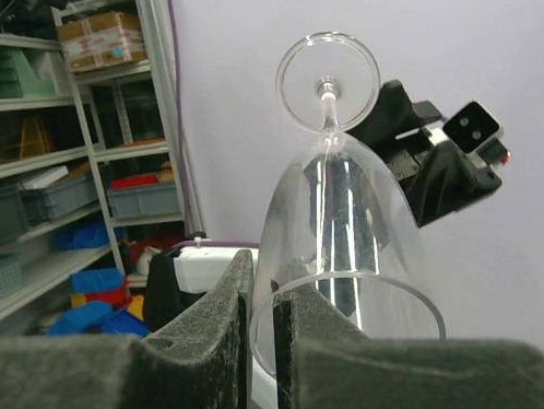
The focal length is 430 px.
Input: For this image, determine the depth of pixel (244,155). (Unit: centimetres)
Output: 79.3 cm
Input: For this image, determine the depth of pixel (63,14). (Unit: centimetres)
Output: 223.6 cm
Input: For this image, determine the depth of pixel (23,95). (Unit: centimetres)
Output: 229.3 cm
